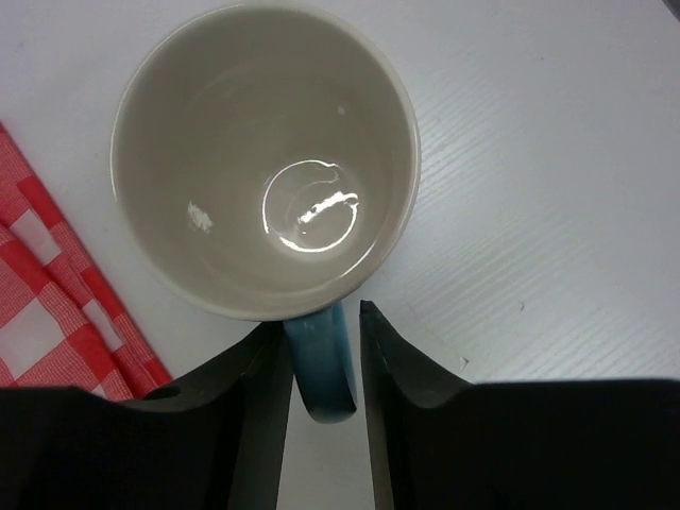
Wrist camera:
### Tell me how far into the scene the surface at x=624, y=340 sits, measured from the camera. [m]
roughly 0.199 m

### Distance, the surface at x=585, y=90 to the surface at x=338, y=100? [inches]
roughly 5.7 in

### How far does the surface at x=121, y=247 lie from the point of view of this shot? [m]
roughly 0.216 m

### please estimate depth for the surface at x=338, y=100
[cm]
roughly 13.0 cm

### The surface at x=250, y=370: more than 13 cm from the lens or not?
no

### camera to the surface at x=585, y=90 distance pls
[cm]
roughly 20.4 cm

